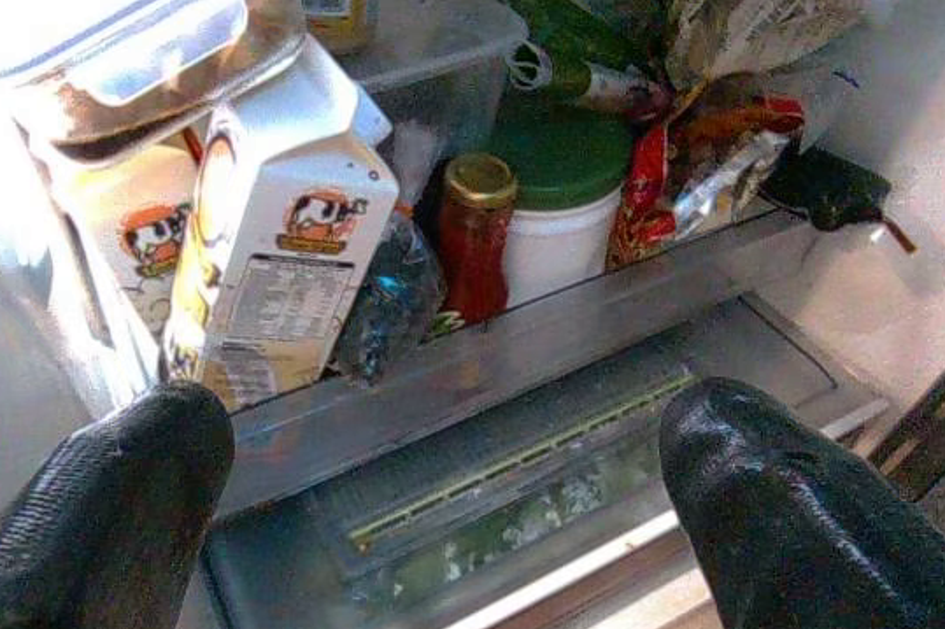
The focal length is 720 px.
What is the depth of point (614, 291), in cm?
45.4
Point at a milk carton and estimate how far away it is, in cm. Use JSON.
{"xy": [281, 230], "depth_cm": 30.7}
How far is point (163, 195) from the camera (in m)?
0.356
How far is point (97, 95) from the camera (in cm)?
26.2
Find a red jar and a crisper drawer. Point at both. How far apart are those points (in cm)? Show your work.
Red jar: pixel (474, 230), depth ≈ 37.7 cm
Crisper drawer: pixel (500, 494), depth ≈ 47.8 cm
Offset across the image ≈ 15.8 cm
Depth offset = 47.8 − 37.7 = 10.1 cm
Total distance = √(offset across the image² + depth offset²) = √(15.8² + 10.1²) = 18.8 cm
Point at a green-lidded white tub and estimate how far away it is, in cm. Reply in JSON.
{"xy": [572, 197], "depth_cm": 39.8}
